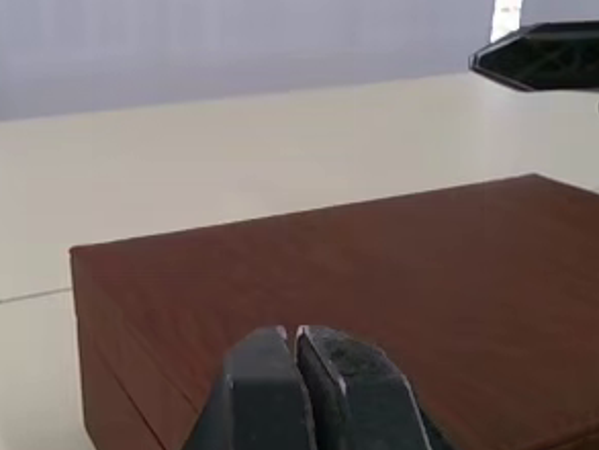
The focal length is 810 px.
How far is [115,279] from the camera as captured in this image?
0.798ft

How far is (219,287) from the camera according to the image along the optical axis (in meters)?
0.235

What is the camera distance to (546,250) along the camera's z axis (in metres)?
0.287

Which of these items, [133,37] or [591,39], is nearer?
[591,39]

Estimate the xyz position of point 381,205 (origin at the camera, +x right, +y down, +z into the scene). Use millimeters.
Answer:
(32, -7, 326)

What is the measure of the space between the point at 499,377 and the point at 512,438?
0.027 m

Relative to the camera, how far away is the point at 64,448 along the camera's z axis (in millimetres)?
292

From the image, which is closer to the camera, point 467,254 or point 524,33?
point 467,254

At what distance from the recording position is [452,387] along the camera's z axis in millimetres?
198

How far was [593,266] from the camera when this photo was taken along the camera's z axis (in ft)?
0.896

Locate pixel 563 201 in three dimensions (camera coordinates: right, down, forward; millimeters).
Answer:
(107, -9, 342)

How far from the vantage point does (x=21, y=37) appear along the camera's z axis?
0.918 m

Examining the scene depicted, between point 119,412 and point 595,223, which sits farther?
point 595,223

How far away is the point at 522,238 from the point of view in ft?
0.977

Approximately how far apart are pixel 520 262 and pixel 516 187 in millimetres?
91

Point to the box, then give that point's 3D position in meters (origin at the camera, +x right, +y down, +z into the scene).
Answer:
(489,336), at (0.051, 0.030, 0.224)

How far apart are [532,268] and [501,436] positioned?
0.340 ft
